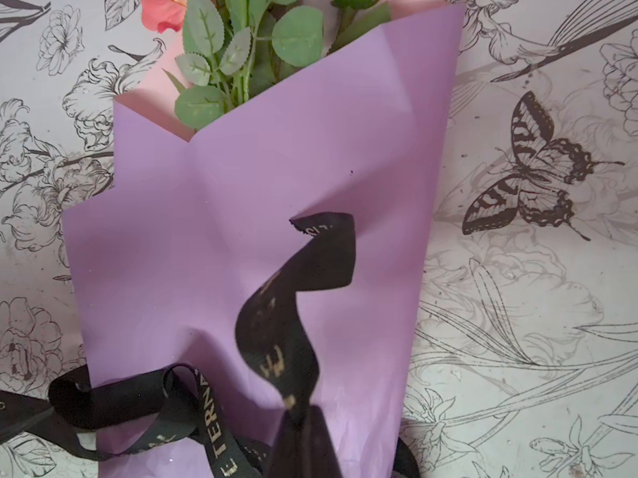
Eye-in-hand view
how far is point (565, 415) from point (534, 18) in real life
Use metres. 0.225
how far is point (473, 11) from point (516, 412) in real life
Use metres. 0.237
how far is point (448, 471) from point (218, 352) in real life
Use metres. 0.151
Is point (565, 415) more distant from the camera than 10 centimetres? yes
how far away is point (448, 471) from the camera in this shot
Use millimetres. 220
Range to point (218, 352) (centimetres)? 23.4
